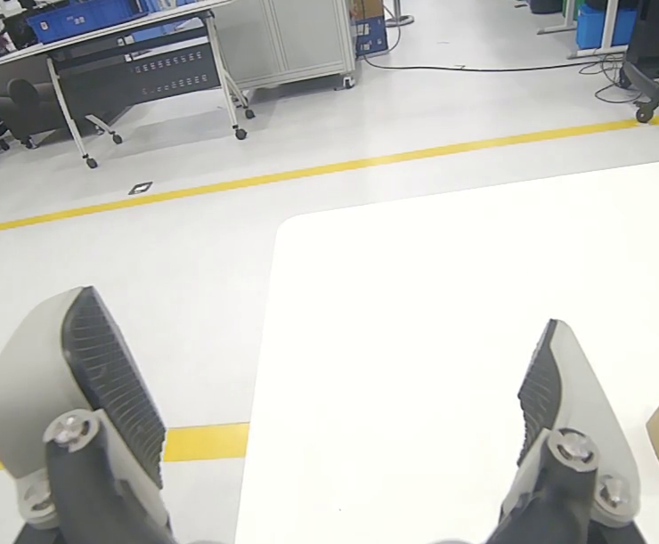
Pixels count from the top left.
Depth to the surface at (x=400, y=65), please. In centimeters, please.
320.9 cm.
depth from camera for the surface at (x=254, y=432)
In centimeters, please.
That's 31.9 cm.
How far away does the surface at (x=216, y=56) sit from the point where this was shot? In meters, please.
2.586 m or so.
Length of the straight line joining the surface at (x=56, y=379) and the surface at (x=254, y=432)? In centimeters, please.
Close to 25.2 cm.
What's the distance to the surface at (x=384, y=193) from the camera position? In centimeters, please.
Around 192.2 cm.
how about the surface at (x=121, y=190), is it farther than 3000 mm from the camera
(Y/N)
N
